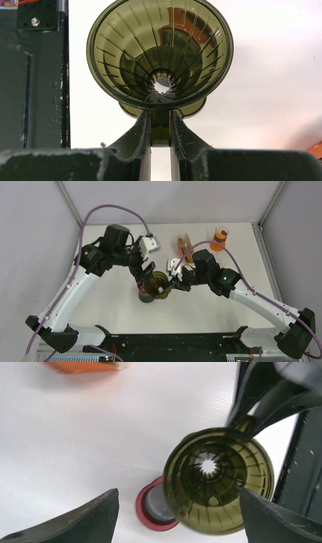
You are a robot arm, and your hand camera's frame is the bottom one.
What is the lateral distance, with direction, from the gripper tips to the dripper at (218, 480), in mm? That's 45 millimetres to the right.
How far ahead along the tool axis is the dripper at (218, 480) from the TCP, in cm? Roughly 7.1 centimetres.
